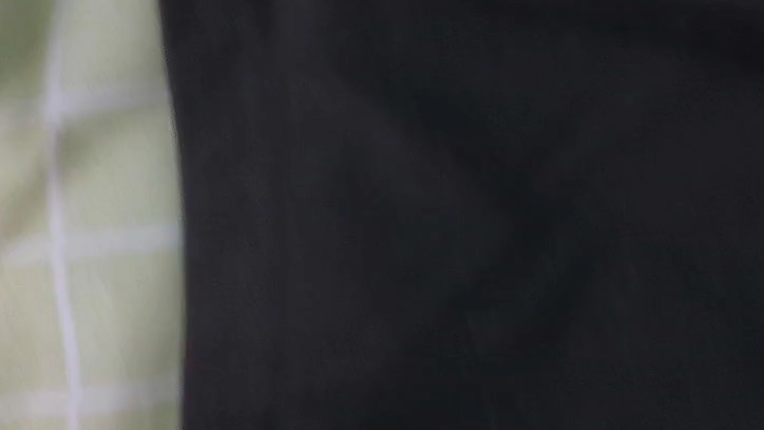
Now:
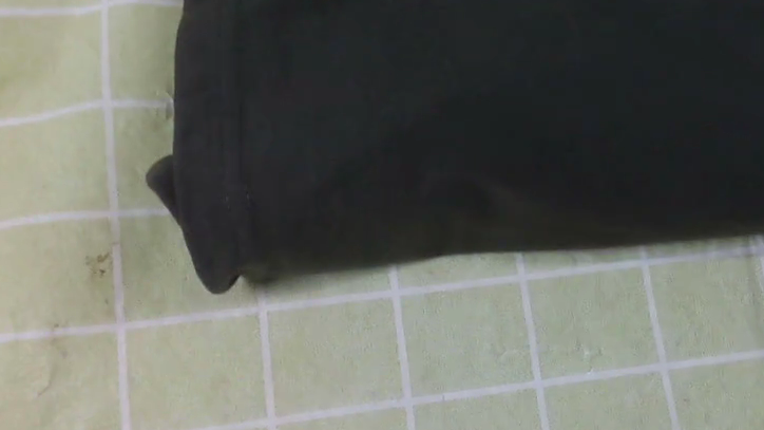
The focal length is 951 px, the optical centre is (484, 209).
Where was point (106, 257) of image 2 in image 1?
out of view
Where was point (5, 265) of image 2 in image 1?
out of view
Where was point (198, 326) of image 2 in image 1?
out of view
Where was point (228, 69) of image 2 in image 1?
out of view
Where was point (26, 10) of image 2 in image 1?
out of view
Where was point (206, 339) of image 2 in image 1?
out of view
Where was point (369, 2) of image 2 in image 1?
out of view
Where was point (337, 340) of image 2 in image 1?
out of view
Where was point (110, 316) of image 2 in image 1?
out of view
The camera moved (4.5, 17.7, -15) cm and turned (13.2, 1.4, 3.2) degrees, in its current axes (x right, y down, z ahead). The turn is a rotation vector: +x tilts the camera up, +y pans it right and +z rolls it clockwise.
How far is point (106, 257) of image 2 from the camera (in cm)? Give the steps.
Match in image 1: out of view, so can't triangulate
Depth by eye ≈ 33.4 cm
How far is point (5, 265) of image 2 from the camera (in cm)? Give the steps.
Match in image 1: out of view, so can't triangulate
Depth by eye ≈ 32.8 cm
